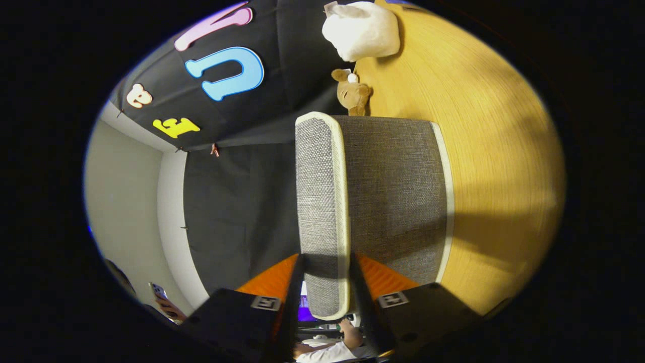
- the grey fabric storage box depth from viewpoint: 5.6 inches
- foreground pick, the spot at (307,161) vs the small brown plush toy: the spot at (307,161)
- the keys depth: keys not visible
- estimated depth of the spot at (400,135): 5.8 inches
